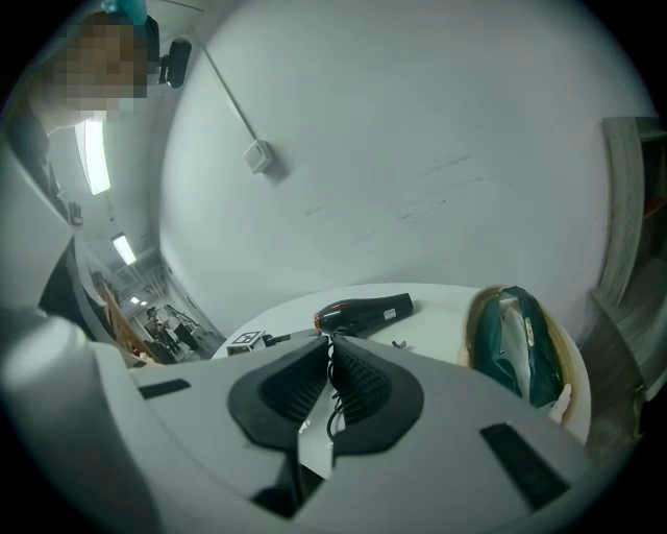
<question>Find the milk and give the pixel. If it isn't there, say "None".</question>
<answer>None</answer>
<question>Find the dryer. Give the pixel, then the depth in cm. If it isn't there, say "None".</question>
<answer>x=365, y=312, 35.1 cm</answer>
